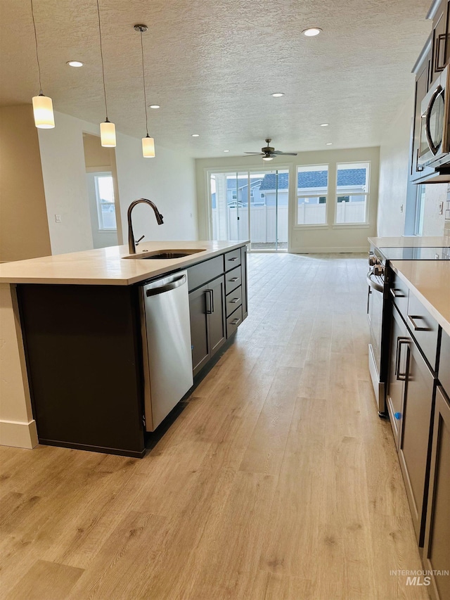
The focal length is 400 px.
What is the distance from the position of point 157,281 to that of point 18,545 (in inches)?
47.6

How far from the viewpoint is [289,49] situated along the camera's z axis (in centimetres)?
368

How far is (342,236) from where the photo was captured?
34.2 ft

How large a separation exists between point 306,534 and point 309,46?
3.90m

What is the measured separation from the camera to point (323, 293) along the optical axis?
553 centimetres

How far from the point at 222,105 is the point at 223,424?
4711 millimetres

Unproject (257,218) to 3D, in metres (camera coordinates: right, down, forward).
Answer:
(0.89, -2.23, 10.86)

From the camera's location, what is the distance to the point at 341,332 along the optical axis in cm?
383

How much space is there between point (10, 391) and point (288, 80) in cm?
430

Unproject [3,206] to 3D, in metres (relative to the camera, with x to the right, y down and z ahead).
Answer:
(-3.16, -1.33, 5.66)

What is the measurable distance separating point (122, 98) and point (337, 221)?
22.5ft

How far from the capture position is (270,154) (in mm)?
7836

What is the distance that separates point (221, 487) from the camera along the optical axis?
1.73 meters

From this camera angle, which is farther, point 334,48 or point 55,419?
point 334,48

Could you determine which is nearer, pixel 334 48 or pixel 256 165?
pixel 334 48

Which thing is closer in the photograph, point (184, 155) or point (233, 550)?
point (233, 550)

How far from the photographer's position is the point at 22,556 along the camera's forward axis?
4.57ft

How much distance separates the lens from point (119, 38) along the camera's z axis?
11.0ft

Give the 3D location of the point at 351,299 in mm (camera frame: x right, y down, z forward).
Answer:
(1634, -9, 5141)

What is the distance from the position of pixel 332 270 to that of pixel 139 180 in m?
4.15

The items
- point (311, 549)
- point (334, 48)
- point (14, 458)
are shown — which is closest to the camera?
point (311, 549)

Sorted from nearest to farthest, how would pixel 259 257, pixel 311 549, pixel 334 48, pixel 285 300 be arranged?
1. pixel 311 549
2. pixel 334 48
3. pixel 285 300
4. pixel 259 257

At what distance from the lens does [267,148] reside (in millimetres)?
7781
